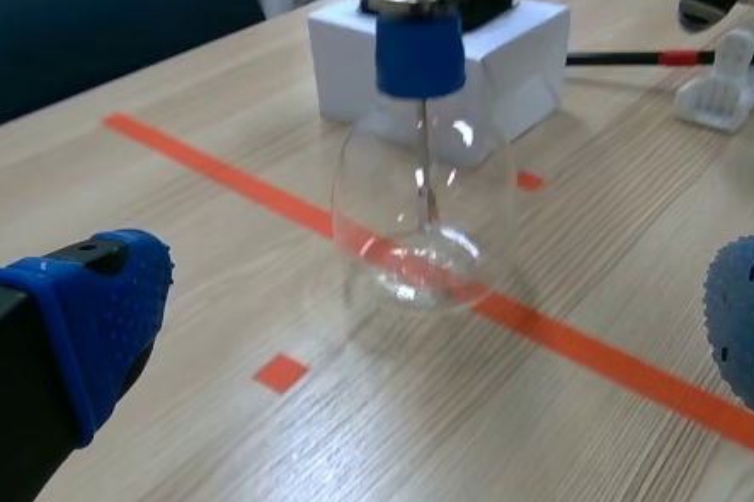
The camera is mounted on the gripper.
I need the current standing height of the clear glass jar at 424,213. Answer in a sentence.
In this pose, the height of the clear glass jar at 424,213 is 102 mm.
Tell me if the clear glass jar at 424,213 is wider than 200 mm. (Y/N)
N
